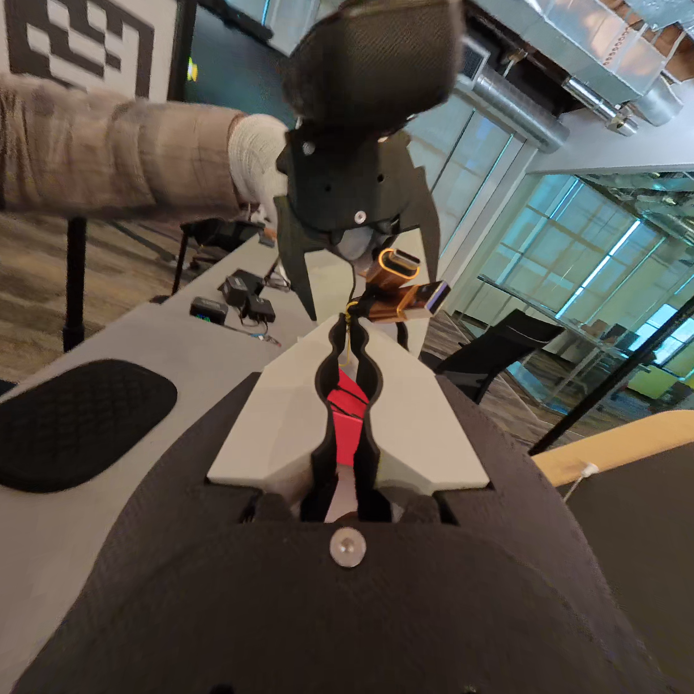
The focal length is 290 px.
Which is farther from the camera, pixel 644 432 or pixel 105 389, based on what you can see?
pixel 105 389

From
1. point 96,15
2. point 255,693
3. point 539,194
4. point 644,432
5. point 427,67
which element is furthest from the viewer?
point 539,194

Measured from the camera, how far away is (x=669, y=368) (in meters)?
4.64

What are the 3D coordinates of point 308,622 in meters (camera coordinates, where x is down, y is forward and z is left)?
(0.039, 0.041, 0.005)

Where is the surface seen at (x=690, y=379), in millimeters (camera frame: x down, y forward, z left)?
(501, 4509, -5321)

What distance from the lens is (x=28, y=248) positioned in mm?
1748

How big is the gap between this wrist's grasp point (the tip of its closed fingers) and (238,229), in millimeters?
2158

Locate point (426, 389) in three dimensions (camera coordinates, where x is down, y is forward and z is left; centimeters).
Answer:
(1.3, 8.9, -2.4)

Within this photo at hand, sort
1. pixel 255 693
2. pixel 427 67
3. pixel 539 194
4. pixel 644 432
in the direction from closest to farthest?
pixel 255 693
pixel 427 67
pixel 644 432
pixel 539 194

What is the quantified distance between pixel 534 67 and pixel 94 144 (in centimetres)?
539.8

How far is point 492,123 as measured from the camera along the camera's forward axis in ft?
14.12

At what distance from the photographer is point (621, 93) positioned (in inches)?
101.78

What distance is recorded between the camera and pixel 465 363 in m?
1.29

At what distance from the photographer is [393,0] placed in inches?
2.85

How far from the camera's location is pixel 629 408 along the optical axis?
4.67 m

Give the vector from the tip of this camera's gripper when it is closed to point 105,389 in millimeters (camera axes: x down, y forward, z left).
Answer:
(68, 211, 301)

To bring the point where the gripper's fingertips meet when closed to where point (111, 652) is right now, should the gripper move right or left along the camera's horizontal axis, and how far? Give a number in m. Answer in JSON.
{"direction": "left", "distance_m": 0.031}

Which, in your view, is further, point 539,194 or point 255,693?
point 539,194

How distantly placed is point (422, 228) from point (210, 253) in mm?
2985

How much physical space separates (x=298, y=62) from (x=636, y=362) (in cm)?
184.3

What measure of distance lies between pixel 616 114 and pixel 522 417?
3.15 m

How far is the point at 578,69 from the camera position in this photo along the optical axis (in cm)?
254.4

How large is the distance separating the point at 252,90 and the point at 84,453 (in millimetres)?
3625

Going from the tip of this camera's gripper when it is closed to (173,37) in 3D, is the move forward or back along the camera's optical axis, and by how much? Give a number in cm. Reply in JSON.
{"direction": "forward", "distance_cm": 29.5}

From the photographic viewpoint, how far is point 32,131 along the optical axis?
22.9 cm

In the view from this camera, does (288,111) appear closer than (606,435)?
No

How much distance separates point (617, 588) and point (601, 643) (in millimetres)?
282
